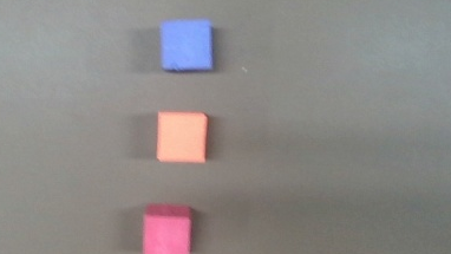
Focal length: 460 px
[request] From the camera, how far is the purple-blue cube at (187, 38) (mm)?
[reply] about 568 millimeters
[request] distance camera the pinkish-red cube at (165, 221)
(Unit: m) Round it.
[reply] about 0.60 meters
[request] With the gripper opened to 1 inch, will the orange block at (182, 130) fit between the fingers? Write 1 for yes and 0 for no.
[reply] 0
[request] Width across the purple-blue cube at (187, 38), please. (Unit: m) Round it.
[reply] about 0.06 meters
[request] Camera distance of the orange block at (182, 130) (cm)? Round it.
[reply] about 58 centimeters
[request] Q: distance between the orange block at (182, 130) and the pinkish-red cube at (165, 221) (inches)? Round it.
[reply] about 5 inches
